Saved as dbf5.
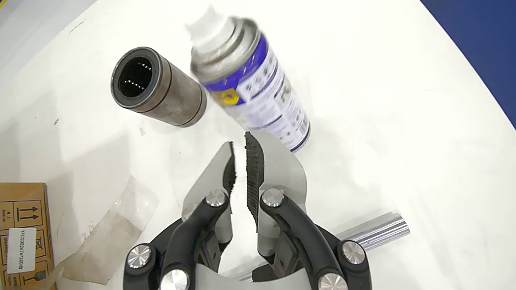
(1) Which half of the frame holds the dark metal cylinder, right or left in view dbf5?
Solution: left
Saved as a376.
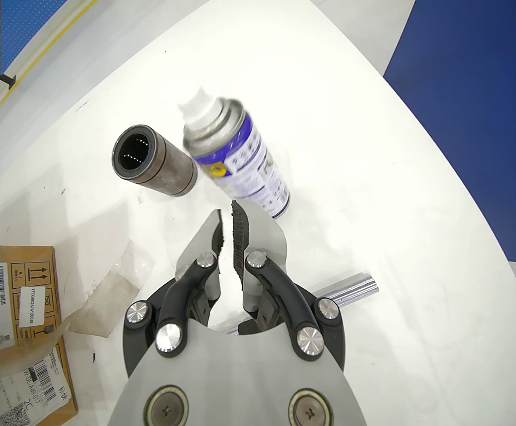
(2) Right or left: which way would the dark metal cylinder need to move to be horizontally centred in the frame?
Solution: right
